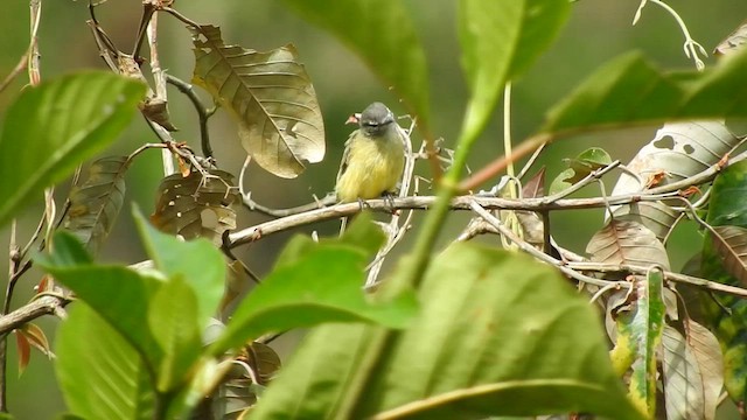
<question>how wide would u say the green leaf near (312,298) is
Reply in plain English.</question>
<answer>The green leaf near (312,298) has a width of 37 millimeters.</answer>
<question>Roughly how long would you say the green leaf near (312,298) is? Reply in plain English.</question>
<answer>The longest measurement of the green leaf near (312,298) is around 100 millimeters.</answer>
